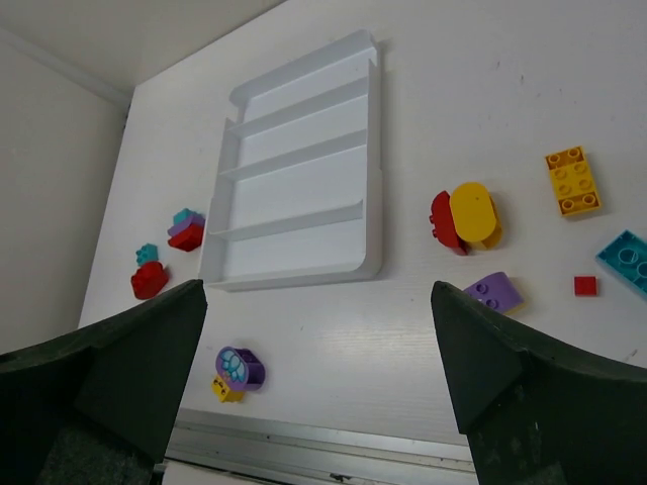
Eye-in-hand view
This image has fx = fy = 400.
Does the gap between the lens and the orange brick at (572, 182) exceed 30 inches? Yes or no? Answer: no
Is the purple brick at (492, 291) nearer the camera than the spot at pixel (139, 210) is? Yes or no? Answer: yes
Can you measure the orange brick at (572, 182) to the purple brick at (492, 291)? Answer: 4.8 inches
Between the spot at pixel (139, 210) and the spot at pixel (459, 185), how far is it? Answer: 24.6 inches
